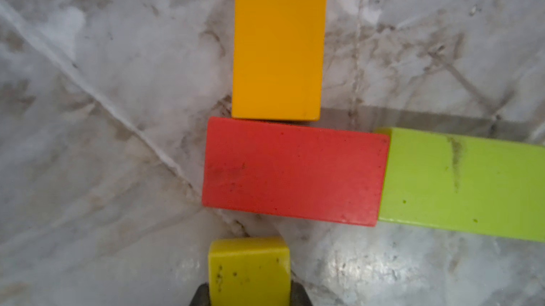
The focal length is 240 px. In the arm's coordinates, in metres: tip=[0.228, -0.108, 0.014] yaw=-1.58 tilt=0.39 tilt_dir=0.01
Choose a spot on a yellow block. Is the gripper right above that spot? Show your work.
Yellow block: at (249, 282)
Going straight down, the gripper lands at: (251, 297)
Gap right in the image ≈ 0.000 m
Gap up in the image ≈ 0.013 m
Image right, in the arm's axes = (cos(yaw), sin(yaw)) = (cos(-1.58), sin(-1.58)) = (-0.009, -1.000)
Image up, in the arm's axes = (-sin(yaw), cos(yaw)) = (1.000, -0.009)
Move = gap right × image right + gap up × image up = 0.000 × (-0.009, -1.000) + 0.013 × (1.000, -0.009) = (0.013, 0.000) m
New position = tip + move = (0.228, -0.108) + (0.013, 0.000) = (0.241, -0.108) m
Length of the move = √(0.013² + 0.000²) = 0.013 m
Lined up (within 0.02 m)? 0.013 < 0.02, so yes
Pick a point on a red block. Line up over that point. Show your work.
Red block: at (281, 170)
Going straight down, the gripper lands at: (251, 297)
Gap right in the image ≈ 0.011 m
Gap up in the image ≈ 0.048 m
Image right, in the arm's axes = (cos(yaw), sin(yaw)) = (cos(-1.58), sin(-1.58)) = (-0.009, -1.000)
Image up, in the arm's axes = (-sin(yaw), cos(yaw)) = (1.000, -0.009)
Move = gap right × image right + gap up × image up = 0.011 × (-0.009, -1.000) + 0.048 × (1.000, -0.009) = (0.048, -0.011) m
New position = tip + move = (0.228, -0.108) + (0.048, -0.011) = (0.276, -0.119) m
Length of the move = √(0.048² + (-0.011)²) = 0.049 m
Lined up to begin with (within 0.02 m)? 0.049 ≥ 0.02, so no
